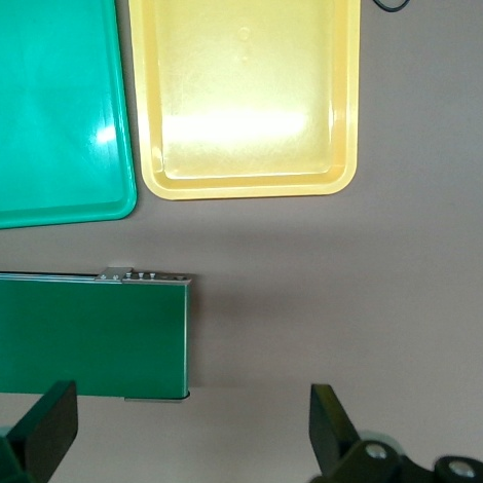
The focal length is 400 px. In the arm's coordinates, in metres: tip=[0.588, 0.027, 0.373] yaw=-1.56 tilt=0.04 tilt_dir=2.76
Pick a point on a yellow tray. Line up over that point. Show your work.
Yellow tray: at (247, 82)
Going straight down, the gripper lands at: (217, 249)
Error right in the image ≈ 0.039 m
Error up in the image ≈ 0.212 m
Image right, in the arm's axes = (cos(yaw), sin(yaw)) = (cos(-1.56), sin(-1.56)) = (0.011, -1.000)
Image up, in the arm's axes = (-sin(yaw), cos(yaw)) = (1.000, 0.011)
Move = error right × image right + error up × image up = 0.039 × (0.011, -1.000) + 0.212 × (1.000, 0.011) = (0.212, -0.037) m
Target = tip + move = (0.588, 0.027) + (0.212, -0.037) = (0.800, -0.010) m
Length of the move = √(0.212² + (-0.037)²) = 0.215 m
Lined up already (within 0.02 m)? 0.215 ≥ 0.02, so no
